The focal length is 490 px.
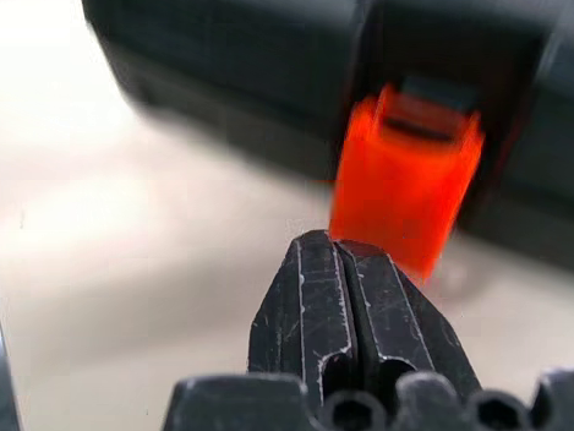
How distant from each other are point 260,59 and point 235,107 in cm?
2.0

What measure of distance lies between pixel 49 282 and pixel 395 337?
102 millimetres

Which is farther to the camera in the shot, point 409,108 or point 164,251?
point 164,251

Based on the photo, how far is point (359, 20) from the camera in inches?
4.13

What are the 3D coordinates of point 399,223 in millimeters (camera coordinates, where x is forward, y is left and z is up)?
(102, -24, -2)

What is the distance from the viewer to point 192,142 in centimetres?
16.7

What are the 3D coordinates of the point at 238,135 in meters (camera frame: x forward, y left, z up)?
(0.149, 0.015, 0.024)

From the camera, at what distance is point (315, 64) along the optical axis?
0.113 meters

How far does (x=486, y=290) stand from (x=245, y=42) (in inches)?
3.54

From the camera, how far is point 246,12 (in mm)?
117

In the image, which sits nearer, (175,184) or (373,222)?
(373,222)

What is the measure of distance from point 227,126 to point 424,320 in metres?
0.100

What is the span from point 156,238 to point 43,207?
38 millimetres

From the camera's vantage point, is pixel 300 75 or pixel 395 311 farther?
pixel 300 75

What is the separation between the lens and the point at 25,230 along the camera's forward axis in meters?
0.141

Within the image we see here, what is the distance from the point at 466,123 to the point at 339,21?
0.115 feet

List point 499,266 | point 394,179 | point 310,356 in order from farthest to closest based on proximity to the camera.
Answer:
point 499,266, point 394,179, point 310,356

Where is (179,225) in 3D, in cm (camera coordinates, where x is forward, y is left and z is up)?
(14.3, 3.2, -0.3)

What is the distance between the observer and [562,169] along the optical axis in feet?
0.330

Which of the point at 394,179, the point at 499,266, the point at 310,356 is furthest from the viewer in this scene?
the point at 499,266

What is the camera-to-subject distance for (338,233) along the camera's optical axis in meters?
0.105

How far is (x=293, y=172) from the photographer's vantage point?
0.146m

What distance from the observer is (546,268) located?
12.4 centimetres
